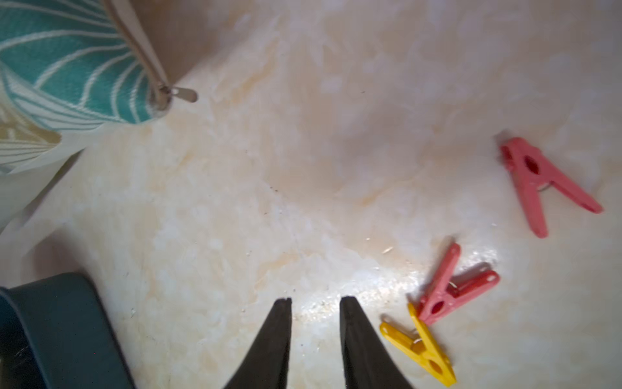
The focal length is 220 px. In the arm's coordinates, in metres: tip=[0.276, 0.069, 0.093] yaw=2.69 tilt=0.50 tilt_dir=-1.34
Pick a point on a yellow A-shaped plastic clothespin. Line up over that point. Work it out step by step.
Yellow A-shaped plastic clothespin: at (422, 349)
Going straight down, the gripper lands at: (354, 251)
Gap right in the picture ~ 0.051 m
Gap up in the picture ~ -0.060 m
Picture right, in the arm's axes = (cos(yaw), sin(yaw)) = (cos(2.69), sin(2.69)) = (-0.900, 0.436)
Picture up, in the arm's axes = (-sin(yaw), cos(yaw)) = (-0.436, -0.900)
Move = gap right * picture right + gap up * picture up = 0.051 * (-0.900, 0.436) + (-0.060) * (-0.436, -0.900) = (-0.020, 0.076) m
Target = tip + move = (0.276, 0.069) + (-0.020, 0.076) = (0.256, 0.145) m
Length of the move = sqrt((-0.020)**2 + 0.076**2) = 0.079 m
Lined up before moving (within 0.02 m)? 0.079 >= 0.02, so no
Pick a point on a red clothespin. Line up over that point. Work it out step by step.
Red clothespin: at (532, 169)
Going straight down, the gripper lands at: (354, 251)
Gap right in the picture ~ 0.105 m
Gap up in the picture ~ 0.061 m
Picture right, in the arm's axes = (cos(yaw), sin(yaw)) = (cos(2.69), sin(2.69)) = (-0.900, 0.436)
Picture up, in the arm's axes = (-sin(yaw), cos(yaw)) = (-0.436, -0.900)
Move = gap right * picture right + gap up * picture up = 0.105 * (-0.900, 0.436) + 0.061 * (-0.436, -0.900) = (-0.121, -0.009) m
Target = tip + move = (0.276, 0.069) + (-0.121, -0.009) = (0.155, 0.060) m
Length of the move = sqrt((-0.121)**2 + (-0.009)**2) = 0.121 m
Lined up before moving (within 0.02 m)? 0.121 >= 0.02, so no
